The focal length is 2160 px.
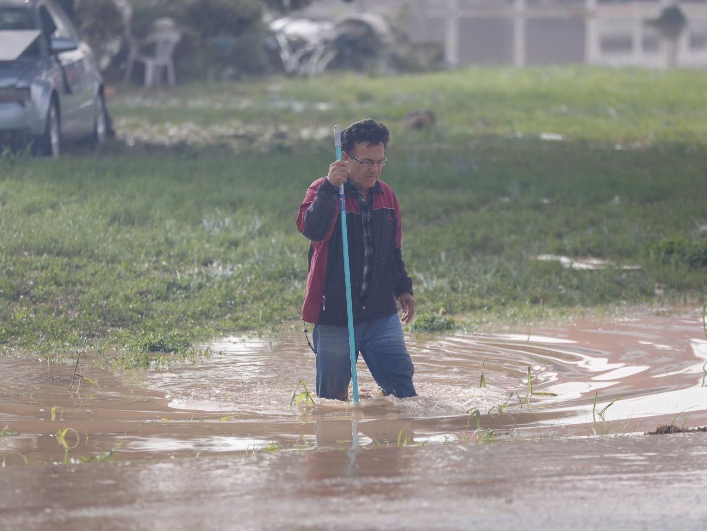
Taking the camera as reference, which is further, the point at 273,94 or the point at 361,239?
the point at 273,94

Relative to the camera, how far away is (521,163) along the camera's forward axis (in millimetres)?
26727

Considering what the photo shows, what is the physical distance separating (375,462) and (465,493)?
0.93m

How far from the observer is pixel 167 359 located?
13739mm

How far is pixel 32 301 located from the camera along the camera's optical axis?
15751mm

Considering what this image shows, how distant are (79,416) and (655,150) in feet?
62.7

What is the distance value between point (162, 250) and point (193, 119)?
1677cm

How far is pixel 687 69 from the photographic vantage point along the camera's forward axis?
57.8 meters

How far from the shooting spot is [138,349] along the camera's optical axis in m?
14.1

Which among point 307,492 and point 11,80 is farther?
point 11,80

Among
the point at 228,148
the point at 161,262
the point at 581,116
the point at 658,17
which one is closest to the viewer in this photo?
the point at 161,262

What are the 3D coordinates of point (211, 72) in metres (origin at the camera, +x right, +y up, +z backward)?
(-3.46, 4.70, -52.70)

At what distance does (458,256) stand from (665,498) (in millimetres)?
11373

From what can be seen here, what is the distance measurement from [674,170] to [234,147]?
6.52 meters

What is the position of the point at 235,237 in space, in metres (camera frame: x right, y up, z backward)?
(-1.05, 0.25, -19.19)

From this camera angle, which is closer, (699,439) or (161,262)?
(699,439)

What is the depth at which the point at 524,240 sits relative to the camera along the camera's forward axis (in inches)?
791

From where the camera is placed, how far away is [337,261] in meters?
11.0

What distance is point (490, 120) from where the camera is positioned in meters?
35.9

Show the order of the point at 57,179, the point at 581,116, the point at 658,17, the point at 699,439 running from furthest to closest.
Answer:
the point at 658,17 → the point at 581,116 → the point at 57,179 → the point at 699,439

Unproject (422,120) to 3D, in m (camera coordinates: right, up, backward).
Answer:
(1.08, 2.28, -33.90)

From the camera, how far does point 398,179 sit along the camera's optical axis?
2442 cm

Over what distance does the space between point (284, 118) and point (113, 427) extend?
25544 mm
